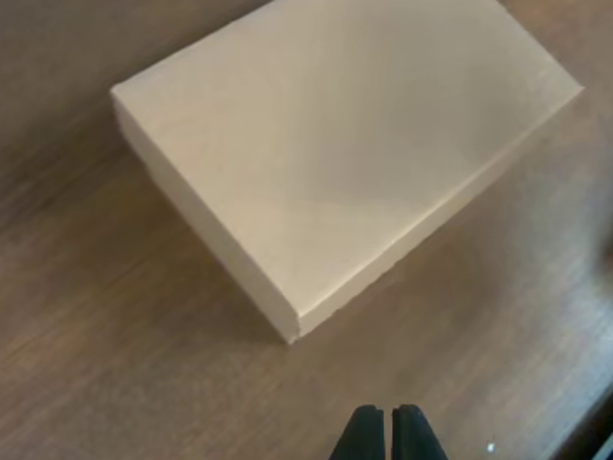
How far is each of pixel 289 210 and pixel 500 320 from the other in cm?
17.3

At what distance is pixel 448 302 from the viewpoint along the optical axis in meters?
0.346

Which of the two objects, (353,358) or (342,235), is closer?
(342,235)

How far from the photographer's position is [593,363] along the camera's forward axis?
0.337 meters

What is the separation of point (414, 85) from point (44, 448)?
0.862 ft

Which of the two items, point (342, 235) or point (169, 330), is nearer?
point (342, 235)

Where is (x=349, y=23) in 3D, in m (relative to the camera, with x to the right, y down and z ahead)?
(0.023, -0.105, 0.287)

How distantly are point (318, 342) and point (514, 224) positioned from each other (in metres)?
0.154

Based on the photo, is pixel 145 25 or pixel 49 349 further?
pixel 145 25

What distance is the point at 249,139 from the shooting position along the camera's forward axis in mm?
261

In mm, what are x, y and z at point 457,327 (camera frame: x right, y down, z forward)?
(94, 60, 341)

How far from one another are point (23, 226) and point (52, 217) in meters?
0.016

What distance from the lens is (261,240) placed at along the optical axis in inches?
9.67

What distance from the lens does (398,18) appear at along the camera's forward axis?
11.44 inches

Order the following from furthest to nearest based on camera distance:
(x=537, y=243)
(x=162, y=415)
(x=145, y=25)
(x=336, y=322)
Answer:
(x=145, y=25) → (x=537, y=243) → (x=336, y=322) → (x=162, y=415)

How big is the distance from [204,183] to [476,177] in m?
0.126

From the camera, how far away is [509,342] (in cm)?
33.9

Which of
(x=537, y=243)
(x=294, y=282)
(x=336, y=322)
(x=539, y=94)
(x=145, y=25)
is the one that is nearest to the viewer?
(x=294, y=282)

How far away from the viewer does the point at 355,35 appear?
28.5cm

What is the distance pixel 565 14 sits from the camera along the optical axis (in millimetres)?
433

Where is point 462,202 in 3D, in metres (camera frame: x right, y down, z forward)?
(0.094, -0.017, 0.329)

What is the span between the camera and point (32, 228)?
348 mm
